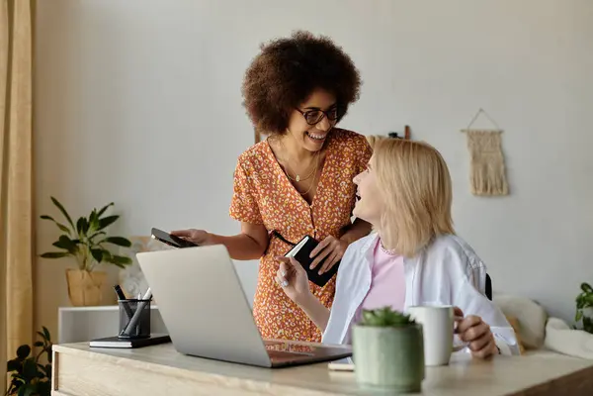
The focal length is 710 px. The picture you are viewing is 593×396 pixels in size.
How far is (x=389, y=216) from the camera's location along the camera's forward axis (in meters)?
1.52

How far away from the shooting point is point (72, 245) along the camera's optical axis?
3582 mm

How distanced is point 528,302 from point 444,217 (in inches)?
79.9

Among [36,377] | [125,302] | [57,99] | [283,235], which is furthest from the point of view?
[57,99]

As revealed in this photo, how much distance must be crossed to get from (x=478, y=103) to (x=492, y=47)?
0.29 meters

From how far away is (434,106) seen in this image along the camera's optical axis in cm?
375

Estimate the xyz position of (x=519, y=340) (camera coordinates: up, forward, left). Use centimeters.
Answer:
(-64, 321, -100)

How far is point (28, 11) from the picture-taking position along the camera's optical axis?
12.1ft

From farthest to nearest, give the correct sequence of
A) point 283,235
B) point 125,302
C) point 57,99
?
point 57,99 → point 283,235 → point 125,302

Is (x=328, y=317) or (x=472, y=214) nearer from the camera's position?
(x=328, y=317)

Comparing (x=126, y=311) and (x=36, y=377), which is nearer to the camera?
(x=126, y=311)

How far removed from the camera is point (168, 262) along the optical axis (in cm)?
115

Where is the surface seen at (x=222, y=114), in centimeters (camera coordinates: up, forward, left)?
(47, 404, 42)

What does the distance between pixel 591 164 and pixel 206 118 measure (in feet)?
6.69

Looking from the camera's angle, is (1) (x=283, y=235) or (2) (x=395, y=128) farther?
(2) (x=395, y=128)

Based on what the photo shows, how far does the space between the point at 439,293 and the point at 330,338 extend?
300 millimetres

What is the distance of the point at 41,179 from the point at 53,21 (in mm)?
875

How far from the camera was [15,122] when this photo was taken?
358cm

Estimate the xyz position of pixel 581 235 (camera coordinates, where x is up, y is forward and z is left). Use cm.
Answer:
(-18, 341, -136)

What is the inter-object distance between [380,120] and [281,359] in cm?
291

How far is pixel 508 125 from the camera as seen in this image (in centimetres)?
359

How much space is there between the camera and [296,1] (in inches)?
160

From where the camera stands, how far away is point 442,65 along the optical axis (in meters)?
3.75
